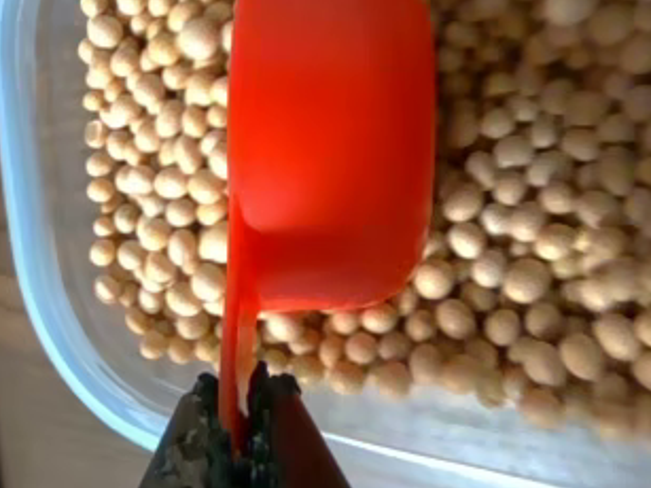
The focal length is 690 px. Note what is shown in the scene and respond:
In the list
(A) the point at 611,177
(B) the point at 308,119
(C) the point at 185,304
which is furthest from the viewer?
(C) the point at 185,304

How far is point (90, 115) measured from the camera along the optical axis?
0.475 feet

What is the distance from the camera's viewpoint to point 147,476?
0.07 meters

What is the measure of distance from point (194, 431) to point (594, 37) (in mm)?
84

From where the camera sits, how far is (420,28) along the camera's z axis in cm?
10.4

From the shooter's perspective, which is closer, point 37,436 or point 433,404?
point 433,404

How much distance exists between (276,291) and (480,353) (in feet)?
0.15

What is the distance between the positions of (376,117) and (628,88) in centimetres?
4.2

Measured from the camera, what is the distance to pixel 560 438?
0.12 meters

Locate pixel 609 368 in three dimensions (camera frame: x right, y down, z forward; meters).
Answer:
(0.044, 0.019, 0.119)

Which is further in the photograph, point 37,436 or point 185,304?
point 37,436

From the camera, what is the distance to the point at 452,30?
11.9 centimetres

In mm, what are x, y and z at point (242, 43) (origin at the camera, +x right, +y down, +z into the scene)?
(-11, -28, 93)

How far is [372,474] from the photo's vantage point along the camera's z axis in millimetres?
124

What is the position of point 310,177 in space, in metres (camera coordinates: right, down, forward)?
(-0.002, -0.009, 0.093)

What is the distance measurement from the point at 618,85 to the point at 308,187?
0.176 ft

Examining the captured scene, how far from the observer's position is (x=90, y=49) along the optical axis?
0.461 ft

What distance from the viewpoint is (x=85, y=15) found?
0.14 m

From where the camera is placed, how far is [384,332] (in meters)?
0.14

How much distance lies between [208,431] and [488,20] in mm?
80

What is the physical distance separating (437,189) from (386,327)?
0.091ft

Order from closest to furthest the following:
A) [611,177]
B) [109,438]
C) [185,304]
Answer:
[611,177] → [185,304] → [109,438]
